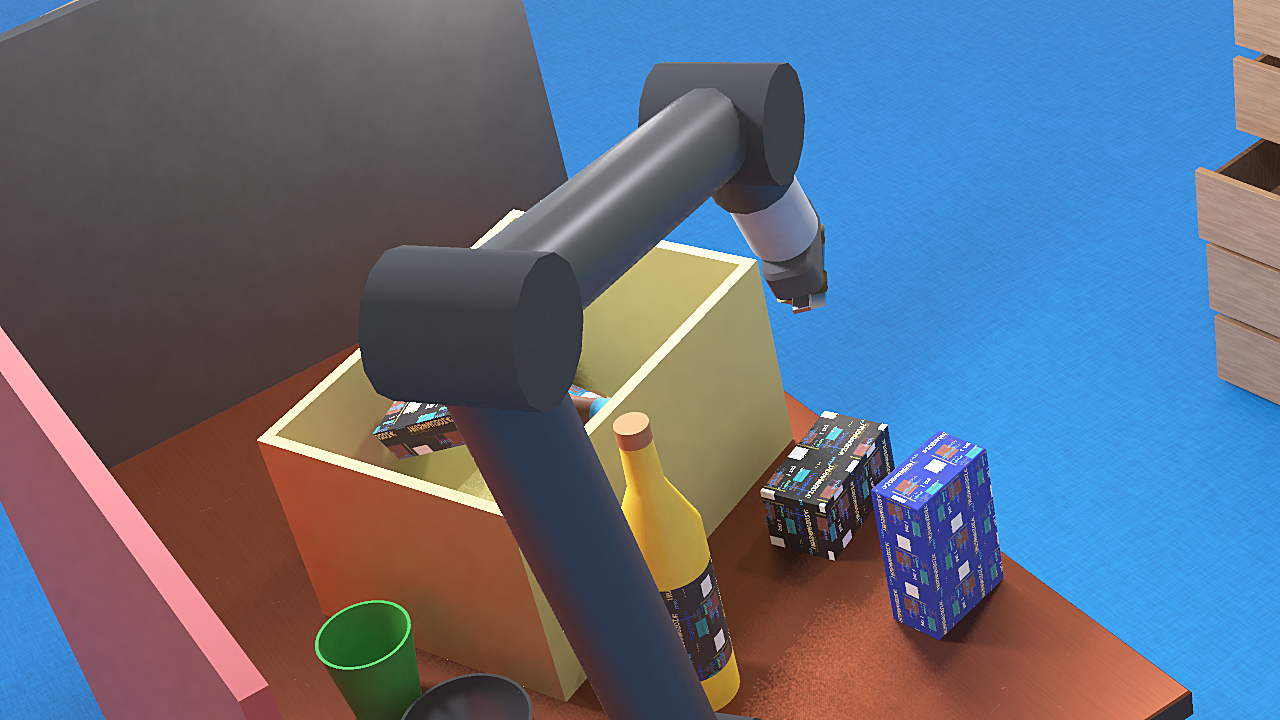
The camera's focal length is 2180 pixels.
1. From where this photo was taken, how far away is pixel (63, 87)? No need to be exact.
In camera coordinates, pixel (63, 87) has a depth of 2.2m.
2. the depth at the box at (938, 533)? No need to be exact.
The box at (938, 533) appears at a camera distance of 1.9m.
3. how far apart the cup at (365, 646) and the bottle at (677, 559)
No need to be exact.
As the crow flies, the cup at (365, 646) to the bottle at (677, 559) is 0.4m.
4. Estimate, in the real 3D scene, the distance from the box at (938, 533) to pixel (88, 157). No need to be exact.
The segment joining the box at (938, 533) and pixel (88, 157) has a length of 1.0m.
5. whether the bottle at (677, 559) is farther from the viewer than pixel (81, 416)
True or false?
false
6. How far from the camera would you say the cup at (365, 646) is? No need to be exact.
The distance between the lens and the cup at (365, 646) is 2.0m.
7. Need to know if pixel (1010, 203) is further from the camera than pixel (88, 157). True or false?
true
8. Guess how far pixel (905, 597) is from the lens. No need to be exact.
From the lens, pixel (905, 597) is about 1.9m away.
